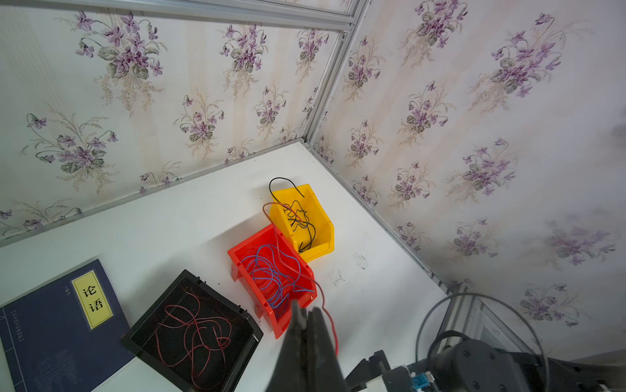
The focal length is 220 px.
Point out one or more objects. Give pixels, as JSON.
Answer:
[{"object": "red cable", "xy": [329, 316]}]

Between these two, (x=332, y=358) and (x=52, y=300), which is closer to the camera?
(x=332, y=358)

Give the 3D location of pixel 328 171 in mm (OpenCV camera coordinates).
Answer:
(71, -76, 816)

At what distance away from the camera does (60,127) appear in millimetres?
371

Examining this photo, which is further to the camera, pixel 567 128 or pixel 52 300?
pixel 567 128

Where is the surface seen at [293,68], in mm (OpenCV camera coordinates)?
(-46, -343, 644)

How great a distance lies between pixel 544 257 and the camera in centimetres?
56.3

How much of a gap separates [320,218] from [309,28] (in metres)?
0.476

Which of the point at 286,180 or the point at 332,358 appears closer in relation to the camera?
the point at 332,358

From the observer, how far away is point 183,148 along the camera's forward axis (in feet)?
1.839

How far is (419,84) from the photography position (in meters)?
0.617

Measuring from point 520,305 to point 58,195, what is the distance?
1.158m

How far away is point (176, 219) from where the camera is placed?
0.521m

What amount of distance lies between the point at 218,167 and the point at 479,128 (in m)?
0.731

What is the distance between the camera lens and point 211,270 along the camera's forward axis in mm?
479

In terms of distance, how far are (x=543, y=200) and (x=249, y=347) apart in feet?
2.390

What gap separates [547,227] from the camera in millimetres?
542

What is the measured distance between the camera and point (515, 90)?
0.502 metres
